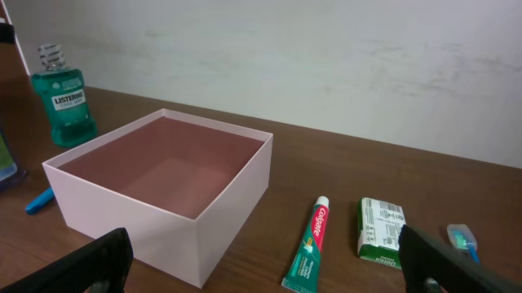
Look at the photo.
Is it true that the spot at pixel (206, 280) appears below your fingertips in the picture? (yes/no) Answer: yes
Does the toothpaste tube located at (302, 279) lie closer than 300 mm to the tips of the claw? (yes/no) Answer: yes
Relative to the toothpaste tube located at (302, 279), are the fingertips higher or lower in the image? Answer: higher
